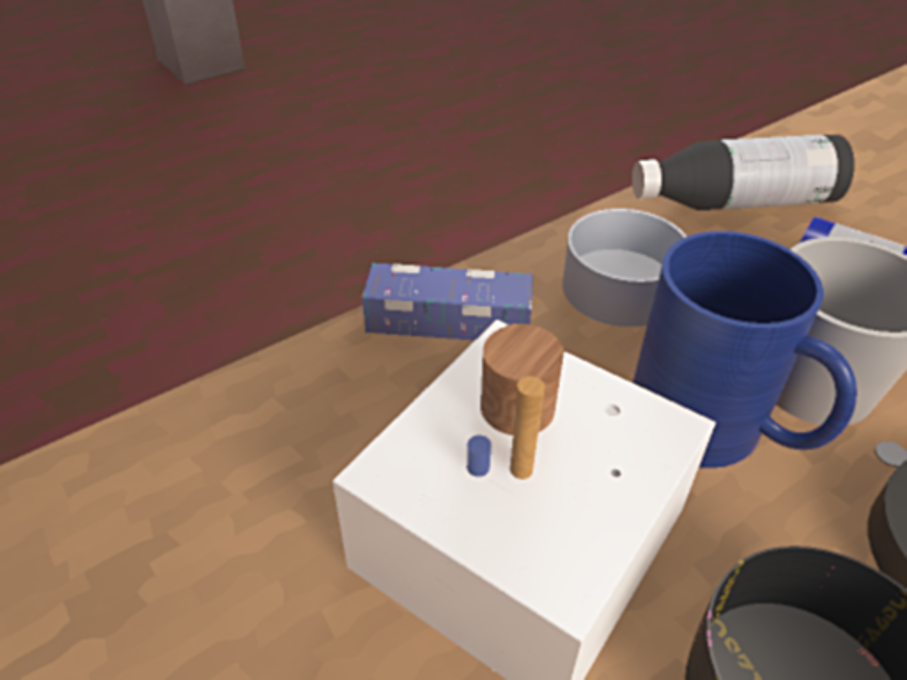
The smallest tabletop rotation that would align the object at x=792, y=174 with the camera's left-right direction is 7 degrees.
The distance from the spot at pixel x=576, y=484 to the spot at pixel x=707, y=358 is 4.0 inches.
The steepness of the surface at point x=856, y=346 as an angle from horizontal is 85 degrees.
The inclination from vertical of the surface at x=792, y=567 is 1 degree.
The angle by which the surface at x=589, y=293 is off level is 90 degrees.
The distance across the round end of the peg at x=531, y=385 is 0.4 inches.
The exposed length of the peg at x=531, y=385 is 2.2 inches.
